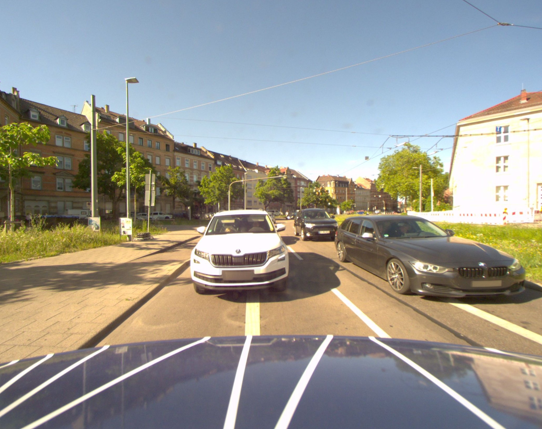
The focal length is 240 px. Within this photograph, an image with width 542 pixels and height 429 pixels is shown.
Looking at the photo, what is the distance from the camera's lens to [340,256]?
733cm

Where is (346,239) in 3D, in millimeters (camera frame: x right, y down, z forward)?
(2080, 718, 6940)

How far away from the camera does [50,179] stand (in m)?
35.0

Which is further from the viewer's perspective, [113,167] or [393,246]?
[113,167]

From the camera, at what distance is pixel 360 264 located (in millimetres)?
6075

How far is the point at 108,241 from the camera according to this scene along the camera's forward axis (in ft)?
35.5

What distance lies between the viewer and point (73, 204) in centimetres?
3769

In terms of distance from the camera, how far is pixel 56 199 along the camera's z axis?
35636mm

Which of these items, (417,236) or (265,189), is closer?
(417,236)

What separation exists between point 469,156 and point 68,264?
41429 mm

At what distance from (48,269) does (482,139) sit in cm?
4257

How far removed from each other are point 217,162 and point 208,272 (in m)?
66.5

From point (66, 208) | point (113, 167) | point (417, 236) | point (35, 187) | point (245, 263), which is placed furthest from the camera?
point (66, 208)

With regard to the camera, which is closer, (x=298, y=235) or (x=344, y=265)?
(x=344, y=265)

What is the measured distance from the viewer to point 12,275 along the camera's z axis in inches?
216

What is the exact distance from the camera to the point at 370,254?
5.40m

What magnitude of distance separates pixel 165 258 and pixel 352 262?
678 centimetres

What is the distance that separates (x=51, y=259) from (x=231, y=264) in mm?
7523

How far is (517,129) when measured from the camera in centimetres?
3038

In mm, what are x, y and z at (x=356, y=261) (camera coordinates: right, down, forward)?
(2109, 1185, 6219)

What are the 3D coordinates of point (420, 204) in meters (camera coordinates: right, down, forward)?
(25.73, -1.81, 44.07)

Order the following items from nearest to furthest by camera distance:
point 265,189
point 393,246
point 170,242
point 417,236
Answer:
point 393,246
point 417,236
point 170,242
point 265,189

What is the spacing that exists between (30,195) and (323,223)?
44499mm
